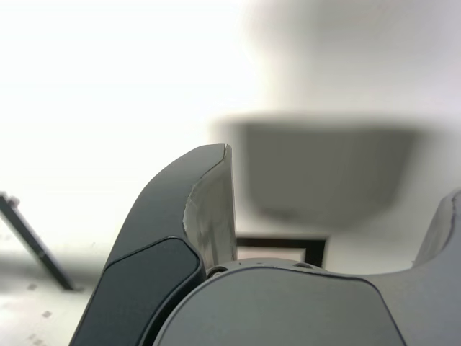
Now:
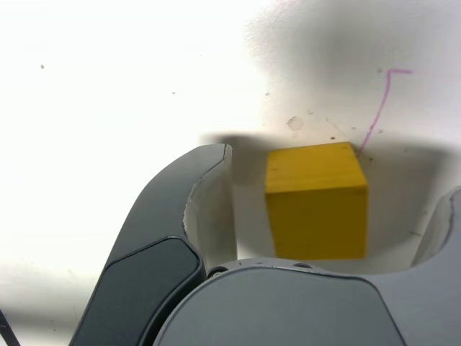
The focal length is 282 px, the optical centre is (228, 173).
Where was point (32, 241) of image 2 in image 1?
[32, 110]
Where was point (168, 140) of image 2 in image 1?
out of view
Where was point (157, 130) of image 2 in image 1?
out of view
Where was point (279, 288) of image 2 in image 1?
on the gripper
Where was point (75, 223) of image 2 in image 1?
[72, 53]
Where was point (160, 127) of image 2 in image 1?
out of view
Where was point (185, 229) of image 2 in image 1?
on the gripper
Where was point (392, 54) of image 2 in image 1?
out of view
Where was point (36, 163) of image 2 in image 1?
out of view
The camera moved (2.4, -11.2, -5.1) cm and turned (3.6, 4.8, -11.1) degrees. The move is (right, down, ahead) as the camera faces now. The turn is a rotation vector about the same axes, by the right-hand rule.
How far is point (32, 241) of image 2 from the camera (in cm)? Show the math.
Same point in image 1: (32, 110)
Lens distortion: small
Corrected for the turn = (32, 110) rotated by (-3.6, -4.8, 11.1) degrees = (14, 85)
Disparity in y = 85 - 241 = -156 px
Pixels from centre = 85 - 173 = -88 px
Depth = (focal length * move down - pixels from centre * move ahead) / disparity = (282 * (-11.2) - (-88) * (-5.1)) / (-156) = (-3158.4 - 448.8) / (-156) = -3607.2 / (-156) = 23.1 cm
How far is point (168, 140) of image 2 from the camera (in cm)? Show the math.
Same point in image 1: out of view, so can't triangulate
Estimated depth ≈ 15.6 cm
